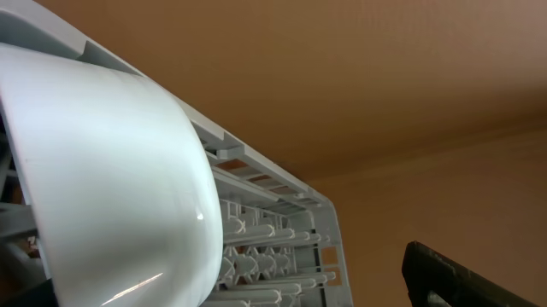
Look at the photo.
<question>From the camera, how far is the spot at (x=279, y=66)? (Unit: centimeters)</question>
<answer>29.1</answer>
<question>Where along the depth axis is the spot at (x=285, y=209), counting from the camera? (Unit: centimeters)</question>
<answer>42.6</answer>
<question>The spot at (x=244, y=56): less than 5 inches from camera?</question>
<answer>No</answer>
